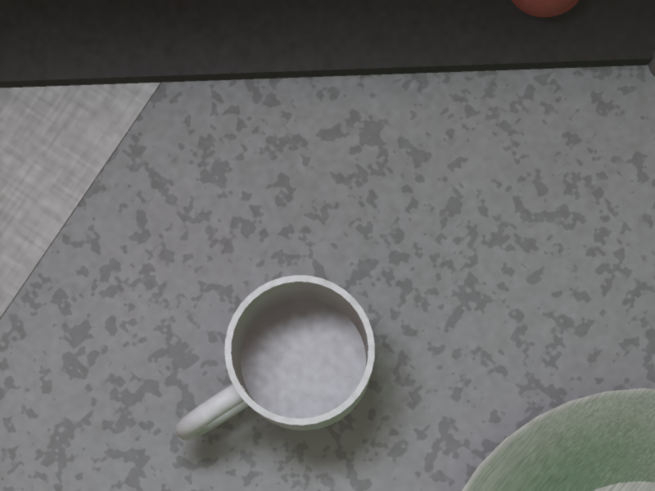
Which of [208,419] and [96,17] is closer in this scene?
[208,419]

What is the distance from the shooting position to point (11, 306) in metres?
0.859

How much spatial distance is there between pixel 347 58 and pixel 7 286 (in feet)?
0.697

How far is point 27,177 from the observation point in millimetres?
866

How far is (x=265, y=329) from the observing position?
85.2cm

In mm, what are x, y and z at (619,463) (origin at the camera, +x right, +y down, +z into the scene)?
(148, 110, 837)

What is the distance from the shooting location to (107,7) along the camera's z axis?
0.865 m

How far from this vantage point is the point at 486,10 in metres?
0.863

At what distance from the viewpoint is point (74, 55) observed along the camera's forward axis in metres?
0.861

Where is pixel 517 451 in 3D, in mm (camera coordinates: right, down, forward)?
(95, 103, 827)

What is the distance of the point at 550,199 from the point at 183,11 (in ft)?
0.706

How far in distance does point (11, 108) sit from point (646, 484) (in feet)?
1.256

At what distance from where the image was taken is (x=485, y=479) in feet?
2.704

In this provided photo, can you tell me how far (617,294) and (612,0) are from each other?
0.153 meters

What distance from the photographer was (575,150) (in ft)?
2.848

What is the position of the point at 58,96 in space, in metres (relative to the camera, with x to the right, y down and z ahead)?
(-0.142, -0.079, 0.873)

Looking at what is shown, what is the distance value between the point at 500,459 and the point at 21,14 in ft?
1.108

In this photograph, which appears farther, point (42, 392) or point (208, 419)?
point (42, 392)

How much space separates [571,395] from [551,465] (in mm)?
40

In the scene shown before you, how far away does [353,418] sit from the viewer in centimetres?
84.9
